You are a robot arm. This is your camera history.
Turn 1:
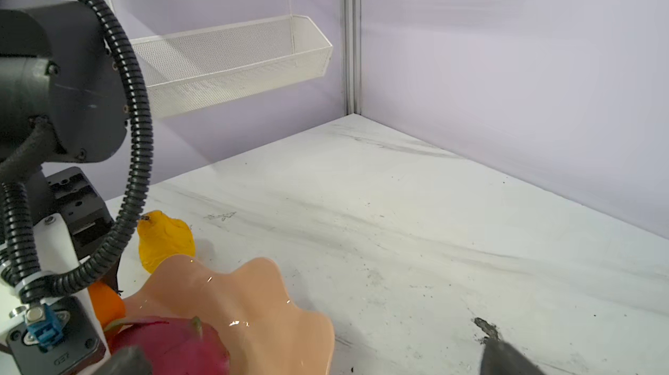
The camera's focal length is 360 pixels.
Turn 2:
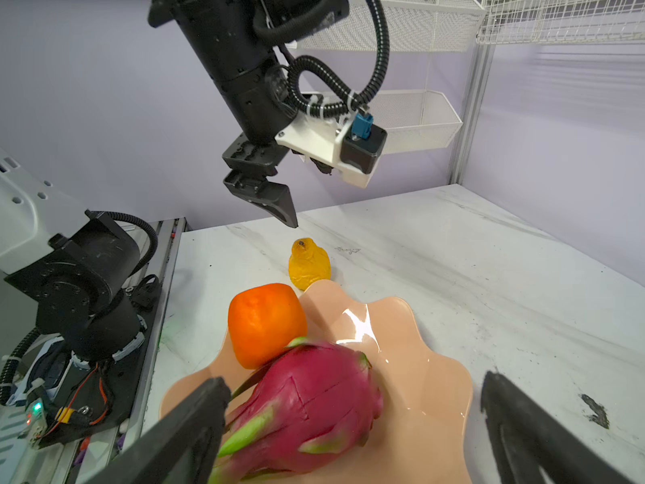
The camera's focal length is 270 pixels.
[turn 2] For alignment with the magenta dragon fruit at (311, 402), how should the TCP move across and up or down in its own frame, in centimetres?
Before approaching the magenta dragon fruit at (311, 402), the arm must first move 2.6 centimeters left and 10.2 centimeters down.
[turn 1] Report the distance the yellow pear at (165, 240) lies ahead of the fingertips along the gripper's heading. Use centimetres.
The fingertips would draw even with the yellow pear at (165, 240) after a forward move of 27.1 centimeters.
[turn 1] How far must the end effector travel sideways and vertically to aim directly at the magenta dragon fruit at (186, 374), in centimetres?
To line the gripper up with the magenta dragon fruit at (186, 374), it should move 7.9 centimeters left and 13.8 centimeters down.
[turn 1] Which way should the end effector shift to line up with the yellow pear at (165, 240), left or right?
To center on the yellow pear at (165, 240), the arm must translate left.
